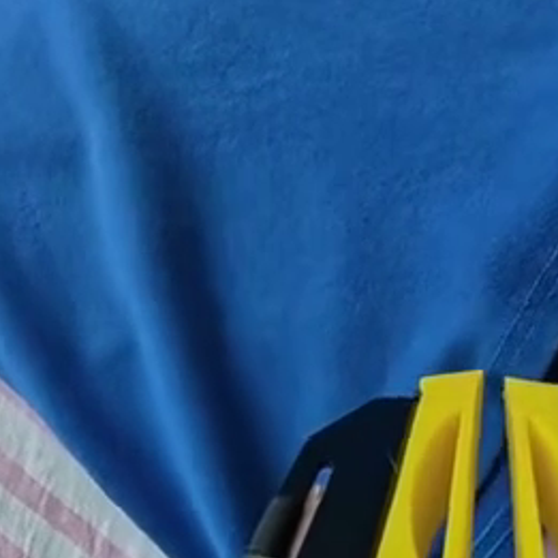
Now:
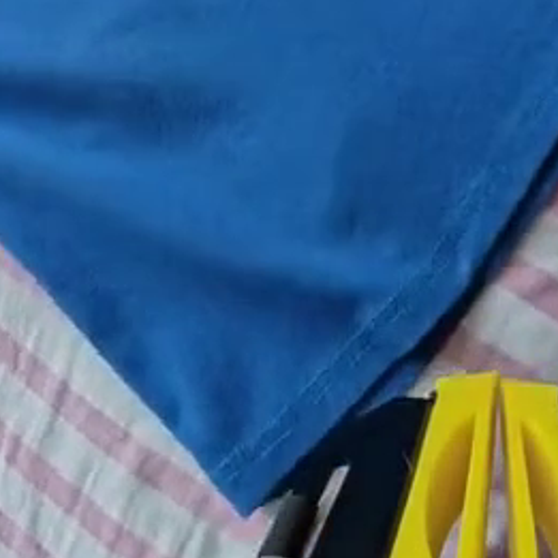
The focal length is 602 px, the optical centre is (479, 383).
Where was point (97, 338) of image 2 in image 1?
[162, 535]
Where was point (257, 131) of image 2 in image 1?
[325, 318]
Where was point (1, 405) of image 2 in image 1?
out of view
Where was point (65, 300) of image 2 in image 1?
[136, 495]
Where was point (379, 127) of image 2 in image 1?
[459, 311]
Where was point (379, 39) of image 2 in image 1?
[452, 206]
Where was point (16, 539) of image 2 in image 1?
out of view
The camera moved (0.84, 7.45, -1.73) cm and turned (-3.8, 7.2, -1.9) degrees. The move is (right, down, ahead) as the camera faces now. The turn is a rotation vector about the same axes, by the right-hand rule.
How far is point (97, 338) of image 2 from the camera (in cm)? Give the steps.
In image 1: (162, 535)
Lens distortion: too large to triangulate
Estimated depth ≈ 27.0 cm
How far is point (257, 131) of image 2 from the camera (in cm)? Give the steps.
In image 1: (325, 318)
Lens distortion: too large to triangulate
Estimated depth ≈ 27.0 cm
